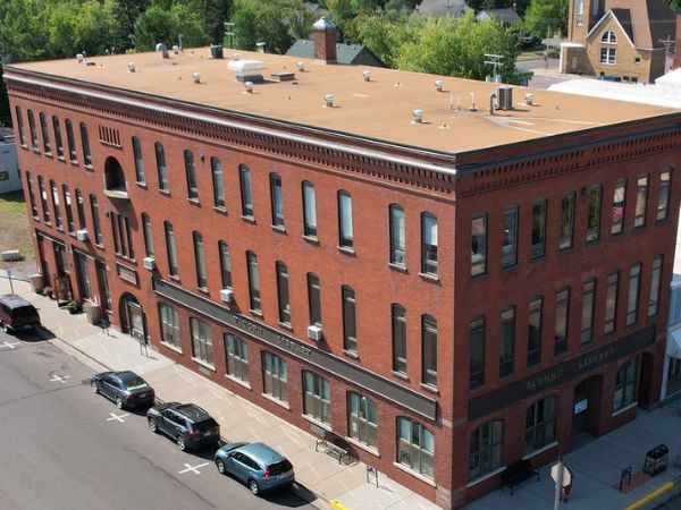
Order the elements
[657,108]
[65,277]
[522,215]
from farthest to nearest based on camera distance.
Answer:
1. [65,277]
2. [657,108]
3. [522,215]

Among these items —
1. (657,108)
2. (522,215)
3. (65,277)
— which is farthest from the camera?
(65,277)

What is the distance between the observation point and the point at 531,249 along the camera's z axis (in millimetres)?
29094

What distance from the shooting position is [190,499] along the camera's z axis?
30.8 m

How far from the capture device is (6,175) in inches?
3022

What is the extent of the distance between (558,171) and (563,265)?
3.66 meters

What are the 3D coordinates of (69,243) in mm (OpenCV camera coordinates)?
(-15666, -690, 48438)

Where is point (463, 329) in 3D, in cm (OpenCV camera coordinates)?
(411, 248, 2794)

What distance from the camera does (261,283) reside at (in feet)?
117

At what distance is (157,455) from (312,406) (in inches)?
260

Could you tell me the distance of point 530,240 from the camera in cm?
2883

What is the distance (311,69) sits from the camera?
4756 cm

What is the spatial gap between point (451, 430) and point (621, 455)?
8.62m

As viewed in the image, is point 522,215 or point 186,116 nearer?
point 522,215

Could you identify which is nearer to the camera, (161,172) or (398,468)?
(398,468)

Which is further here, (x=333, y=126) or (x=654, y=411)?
(x=654, y=411)

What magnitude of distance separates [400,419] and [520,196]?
30.9ft

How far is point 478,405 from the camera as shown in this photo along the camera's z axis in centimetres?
2936

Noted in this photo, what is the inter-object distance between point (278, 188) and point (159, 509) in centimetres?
1287

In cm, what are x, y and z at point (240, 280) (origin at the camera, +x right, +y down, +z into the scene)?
(-440, 112, 3666)

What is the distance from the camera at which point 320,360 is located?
110 ft

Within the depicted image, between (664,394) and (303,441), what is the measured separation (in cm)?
1594

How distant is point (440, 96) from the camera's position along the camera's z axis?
37.4 m
